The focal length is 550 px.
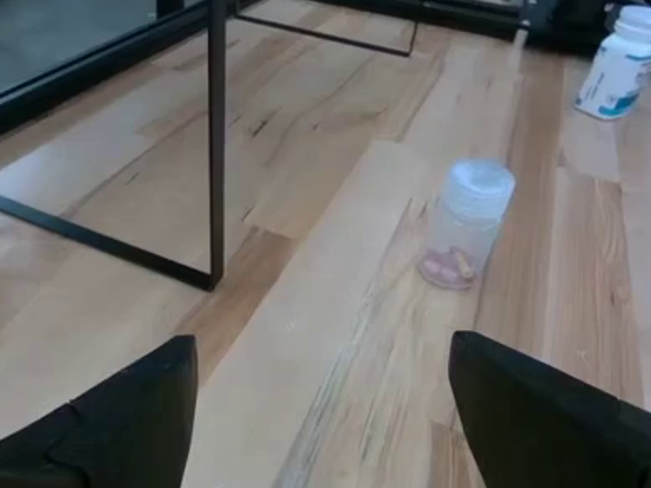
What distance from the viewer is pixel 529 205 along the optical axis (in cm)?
37.4

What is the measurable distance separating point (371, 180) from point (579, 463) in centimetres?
31.2

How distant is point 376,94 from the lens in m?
0.491

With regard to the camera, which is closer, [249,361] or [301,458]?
[301,458]

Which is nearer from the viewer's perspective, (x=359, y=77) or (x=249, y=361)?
(x=249, y=361)

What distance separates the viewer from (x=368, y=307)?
0.274 meters

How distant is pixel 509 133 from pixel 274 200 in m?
0.226

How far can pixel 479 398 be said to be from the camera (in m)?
0.096

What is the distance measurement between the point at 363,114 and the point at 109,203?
0.226 meters

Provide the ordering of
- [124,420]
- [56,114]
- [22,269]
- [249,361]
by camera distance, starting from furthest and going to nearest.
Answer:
1. [56,114]
2. [22,269]
3. [249,361]
4. [124,420]

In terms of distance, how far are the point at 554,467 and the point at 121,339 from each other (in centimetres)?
20.2

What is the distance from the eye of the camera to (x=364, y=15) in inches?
26.96

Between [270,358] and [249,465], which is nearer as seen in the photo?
[249,465]

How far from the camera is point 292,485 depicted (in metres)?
0.194

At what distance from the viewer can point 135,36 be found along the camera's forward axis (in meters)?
0.495

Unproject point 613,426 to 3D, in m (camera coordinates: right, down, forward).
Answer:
(0.035, 0.023, 0.069)

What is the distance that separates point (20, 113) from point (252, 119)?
6.65 inches

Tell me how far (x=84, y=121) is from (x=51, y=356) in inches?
8.82

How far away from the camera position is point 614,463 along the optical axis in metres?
0.064

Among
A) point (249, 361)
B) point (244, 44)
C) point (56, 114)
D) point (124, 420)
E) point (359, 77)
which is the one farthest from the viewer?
point (244, 44)

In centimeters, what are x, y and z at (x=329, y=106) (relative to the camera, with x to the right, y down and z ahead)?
(0.2, -11.4, 46.0)

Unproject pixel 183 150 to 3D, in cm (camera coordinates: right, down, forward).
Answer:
(-9.9, -6.5, 37.3)

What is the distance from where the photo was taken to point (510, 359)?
0.306ft
